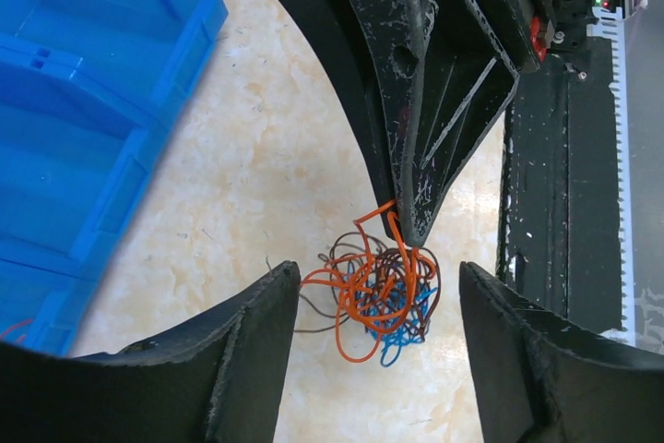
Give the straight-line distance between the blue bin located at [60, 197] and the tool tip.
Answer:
15.9 inches.
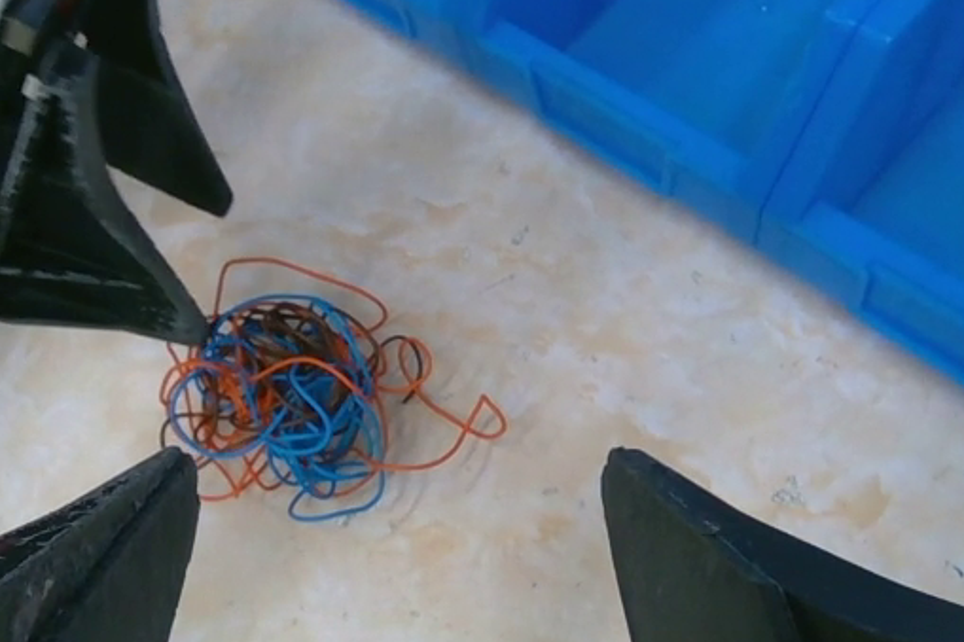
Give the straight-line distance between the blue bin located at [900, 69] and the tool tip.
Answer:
8.5 inches.
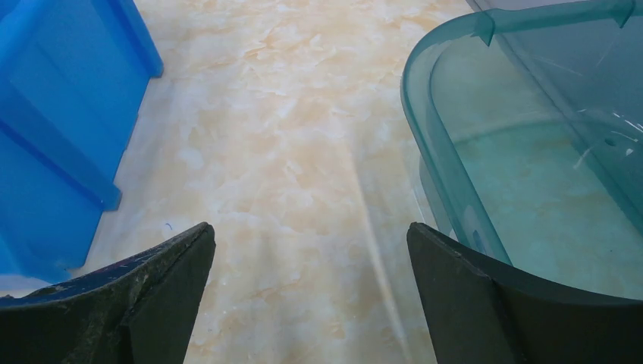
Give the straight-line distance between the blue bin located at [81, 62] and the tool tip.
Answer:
7.2 inches.
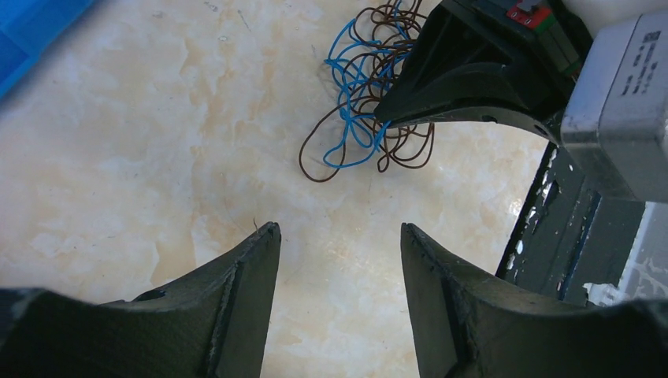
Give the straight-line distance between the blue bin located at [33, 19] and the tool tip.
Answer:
8.2 inches.
